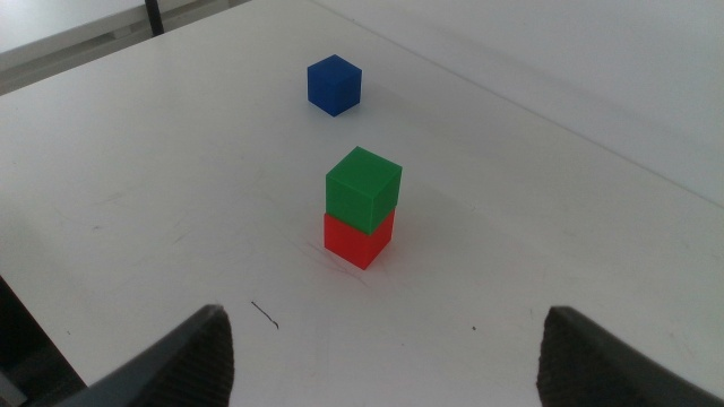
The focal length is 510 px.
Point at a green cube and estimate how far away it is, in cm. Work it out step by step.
Pixel: (363, 179)
Edges: (345, 223), (378, 156)
Span in pixels = sqrt((378 - 345)^2 + (223 - 156)^2) = 75 px
Actual span ≈ 7.0 cm
Distance = focal length * actual span / span in pixels = 510 * 7.0 / 75 = 47.6 cm
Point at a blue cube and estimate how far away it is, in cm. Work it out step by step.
Pixel: (333, 74)
Edges: (334, 54), (334, 115)
Span in pixels = 115 - 54 = 61 px
Actual span ≈ 8.4 cm
Distance = focal length * actual span / span in pixels = 510 * 8.4 / 61 = 70.2 cm
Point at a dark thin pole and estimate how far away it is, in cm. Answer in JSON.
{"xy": [154, 17], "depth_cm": 81.4}
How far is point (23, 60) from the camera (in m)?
0.748
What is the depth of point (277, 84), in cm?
73.6
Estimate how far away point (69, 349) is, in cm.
44.6
